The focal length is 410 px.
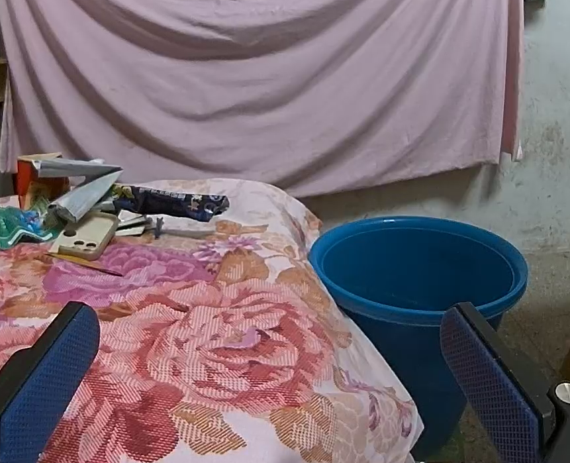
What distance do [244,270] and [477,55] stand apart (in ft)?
3.94

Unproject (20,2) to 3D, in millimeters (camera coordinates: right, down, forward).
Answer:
(-884, -738, 983)

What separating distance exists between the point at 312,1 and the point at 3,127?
110.4 cm

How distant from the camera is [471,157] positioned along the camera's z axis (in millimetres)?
1246

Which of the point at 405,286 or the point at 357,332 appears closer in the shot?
the point at 357,332

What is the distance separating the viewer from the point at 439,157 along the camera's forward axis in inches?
49.47

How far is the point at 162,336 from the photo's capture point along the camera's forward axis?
224 millimetres

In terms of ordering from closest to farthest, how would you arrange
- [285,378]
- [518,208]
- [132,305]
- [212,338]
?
1. [285,378]
2. [212,338]
3. [132,305]
4. [518,208]

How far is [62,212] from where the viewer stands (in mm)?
335

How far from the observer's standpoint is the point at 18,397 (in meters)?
0.06

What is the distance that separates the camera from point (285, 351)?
229 mm

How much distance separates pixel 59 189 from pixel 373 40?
42.14 inches

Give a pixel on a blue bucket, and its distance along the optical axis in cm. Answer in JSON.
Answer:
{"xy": [414, 282], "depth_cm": 58.1}

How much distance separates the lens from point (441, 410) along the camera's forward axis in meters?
0.41

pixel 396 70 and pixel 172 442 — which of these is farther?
pixel 396 70

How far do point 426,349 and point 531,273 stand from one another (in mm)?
1268

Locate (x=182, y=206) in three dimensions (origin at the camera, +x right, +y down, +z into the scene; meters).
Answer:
(-0.096, -0.022, 0.373)

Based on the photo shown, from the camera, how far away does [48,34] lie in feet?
3.42
